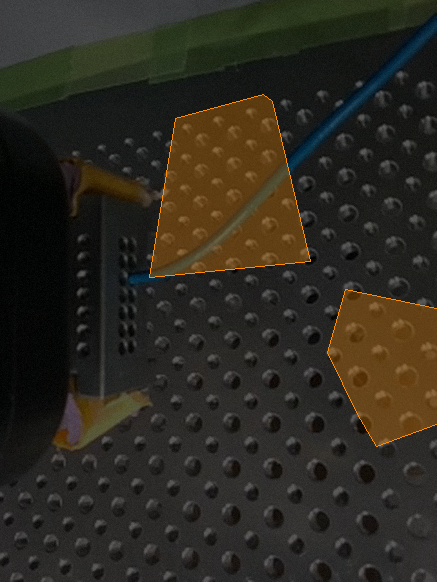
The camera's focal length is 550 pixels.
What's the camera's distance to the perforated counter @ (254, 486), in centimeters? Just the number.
25.7
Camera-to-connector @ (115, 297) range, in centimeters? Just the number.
11.2
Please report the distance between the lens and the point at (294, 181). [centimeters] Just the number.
28.8
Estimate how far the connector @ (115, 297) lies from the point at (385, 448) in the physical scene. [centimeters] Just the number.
16.8
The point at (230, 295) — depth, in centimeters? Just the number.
28.5
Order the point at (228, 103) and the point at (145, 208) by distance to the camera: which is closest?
point at (145, 208)
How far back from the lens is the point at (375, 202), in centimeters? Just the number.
26.8
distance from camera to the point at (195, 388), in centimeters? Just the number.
28.2
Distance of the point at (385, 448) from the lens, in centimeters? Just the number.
23.7
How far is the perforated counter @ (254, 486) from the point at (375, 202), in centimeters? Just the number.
14.7
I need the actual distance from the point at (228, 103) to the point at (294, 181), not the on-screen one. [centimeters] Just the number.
6.9
